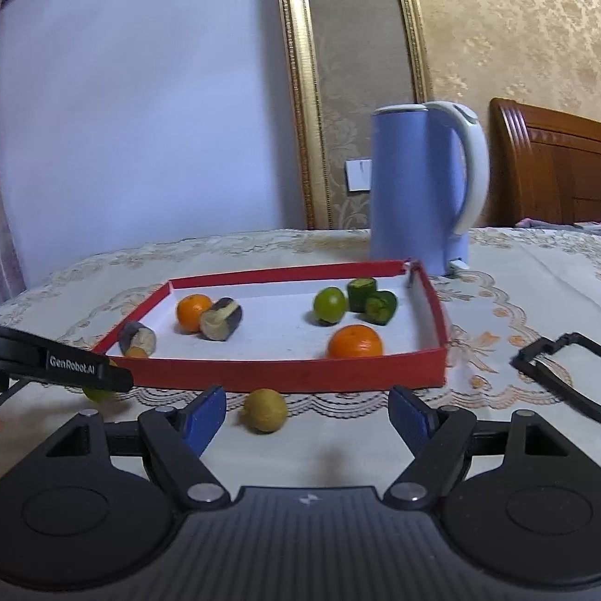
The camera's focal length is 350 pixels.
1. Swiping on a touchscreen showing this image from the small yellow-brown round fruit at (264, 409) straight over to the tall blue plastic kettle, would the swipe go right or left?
right
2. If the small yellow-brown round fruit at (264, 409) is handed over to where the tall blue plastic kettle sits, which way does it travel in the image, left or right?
right
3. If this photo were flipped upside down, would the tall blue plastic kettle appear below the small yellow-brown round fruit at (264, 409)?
yes
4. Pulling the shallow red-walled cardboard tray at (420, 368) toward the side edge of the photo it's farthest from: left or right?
left
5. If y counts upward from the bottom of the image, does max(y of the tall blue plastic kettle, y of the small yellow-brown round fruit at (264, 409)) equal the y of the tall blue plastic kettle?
yes
